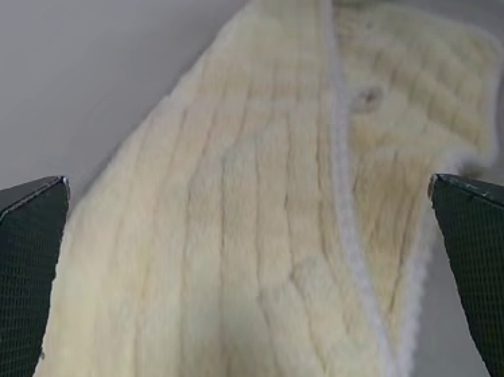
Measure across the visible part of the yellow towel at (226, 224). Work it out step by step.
True span ≈ 12.3 cm
Edge pixels: (88, 194), (421, 268)
Apparent span = sqrt((421 - 88)^2 + (268 - 194)^2) = 341 px
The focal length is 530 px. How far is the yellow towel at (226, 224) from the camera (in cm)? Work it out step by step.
Distance = focal length * true span / apparent span = 530 * 12.3 / 341 = 19.1 cm
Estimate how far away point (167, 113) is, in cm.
24.7
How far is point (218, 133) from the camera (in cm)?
23.2
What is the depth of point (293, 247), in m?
0.185
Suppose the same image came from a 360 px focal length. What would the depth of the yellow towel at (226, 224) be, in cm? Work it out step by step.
Distance = focal length * true span / apparent span = 360 * 12.3 / 341 = 13.0 cm
